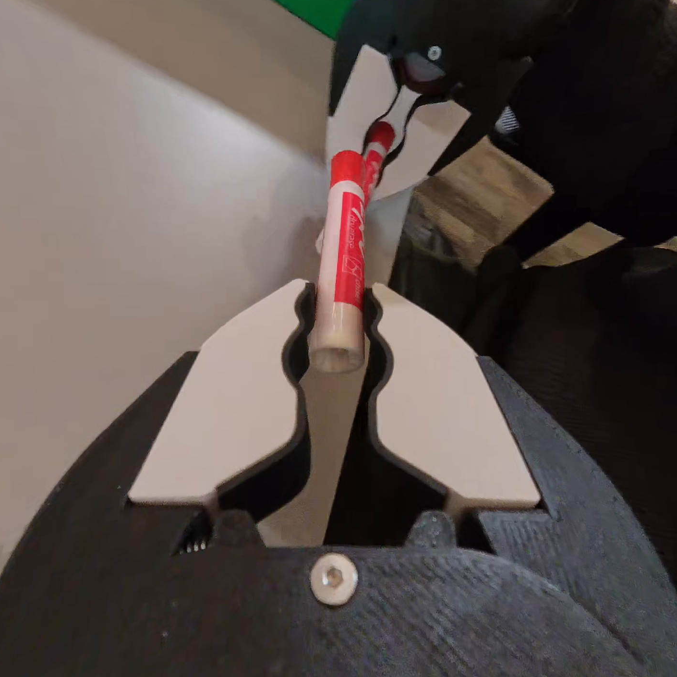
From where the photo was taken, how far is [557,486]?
0.07 m

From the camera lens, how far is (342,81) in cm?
19.9

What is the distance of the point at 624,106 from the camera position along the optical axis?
0.26m

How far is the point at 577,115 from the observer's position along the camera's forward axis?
273 mm

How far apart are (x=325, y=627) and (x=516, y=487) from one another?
3.8 cm

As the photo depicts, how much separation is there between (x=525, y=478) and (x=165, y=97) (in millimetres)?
295

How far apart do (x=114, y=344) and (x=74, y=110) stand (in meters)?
0.14

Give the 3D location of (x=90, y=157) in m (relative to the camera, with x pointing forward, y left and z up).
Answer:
(0.216, 0.141, 0.104)

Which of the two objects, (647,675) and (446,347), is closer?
(647,675)

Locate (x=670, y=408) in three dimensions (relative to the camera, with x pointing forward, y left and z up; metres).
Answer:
(0.232, -0.198, -0.041)

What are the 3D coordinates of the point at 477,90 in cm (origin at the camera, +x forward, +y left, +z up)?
(18.9, -7.1, 12.7)

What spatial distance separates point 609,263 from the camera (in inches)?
12.22

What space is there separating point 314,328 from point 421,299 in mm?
259

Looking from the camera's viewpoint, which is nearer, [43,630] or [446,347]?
[43,630]

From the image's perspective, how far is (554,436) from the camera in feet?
0.25

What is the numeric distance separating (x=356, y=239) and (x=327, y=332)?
4.7 centimetres

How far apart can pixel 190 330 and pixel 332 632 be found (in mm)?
190

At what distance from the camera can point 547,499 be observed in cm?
6.5

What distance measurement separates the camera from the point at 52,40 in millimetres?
223

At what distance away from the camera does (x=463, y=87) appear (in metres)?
0.19
